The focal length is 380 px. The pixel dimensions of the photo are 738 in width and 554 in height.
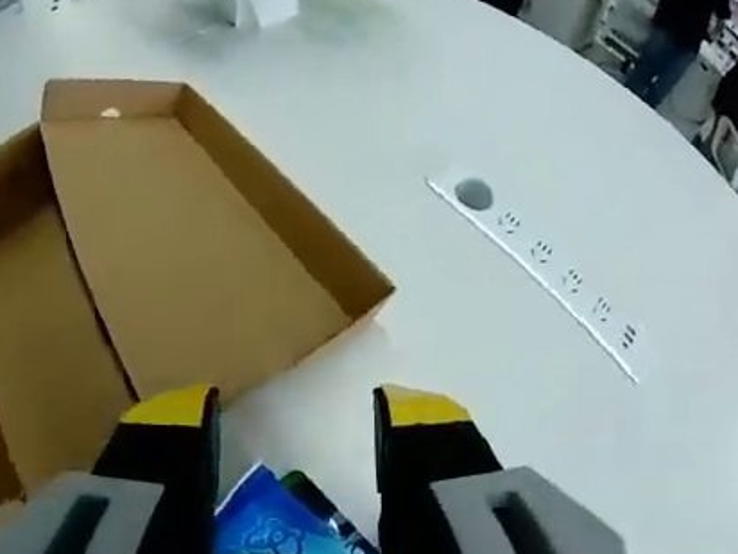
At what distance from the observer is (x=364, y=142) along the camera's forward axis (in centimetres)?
37.1

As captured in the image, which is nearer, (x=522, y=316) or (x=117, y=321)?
(x=117, y=321)

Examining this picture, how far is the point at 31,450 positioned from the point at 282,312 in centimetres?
22.3

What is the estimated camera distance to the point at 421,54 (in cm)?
49.2

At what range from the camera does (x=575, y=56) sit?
24.38 inches

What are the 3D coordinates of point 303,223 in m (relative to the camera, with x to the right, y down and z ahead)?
(-0.047, -0.039, 0.269)

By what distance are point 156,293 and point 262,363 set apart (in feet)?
0.233

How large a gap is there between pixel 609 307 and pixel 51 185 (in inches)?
21.87

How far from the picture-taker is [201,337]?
0.184 meters

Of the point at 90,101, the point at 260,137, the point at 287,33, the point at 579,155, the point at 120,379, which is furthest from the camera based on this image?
the point at 287,33

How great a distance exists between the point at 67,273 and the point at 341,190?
0.258 m

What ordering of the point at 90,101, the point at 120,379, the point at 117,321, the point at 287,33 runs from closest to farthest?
the point at 117,321 < the point at 120,379 < the point at 90,101 < the point at 287,33

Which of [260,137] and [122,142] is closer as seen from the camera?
[122,142]

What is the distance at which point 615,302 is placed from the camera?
0.316 metres

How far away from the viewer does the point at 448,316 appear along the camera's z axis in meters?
0.287

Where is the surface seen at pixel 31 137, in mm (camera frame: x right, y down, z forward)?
(-291, -115, 213)

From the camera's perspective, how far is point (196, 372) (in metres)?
0.168

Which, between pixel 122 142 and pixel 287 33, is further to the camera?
pixel 287 33

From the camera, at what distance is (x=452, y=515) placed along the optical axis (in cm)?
5.9

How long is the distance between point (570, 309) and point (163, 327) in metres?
0.315

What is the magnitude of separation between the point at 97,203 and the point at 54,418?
165mm

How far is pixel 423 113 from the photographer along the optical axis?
0.412 metres

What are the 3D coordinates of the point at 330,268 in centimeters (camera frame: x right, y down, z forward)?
(-2.7, -0.6, 26.4)
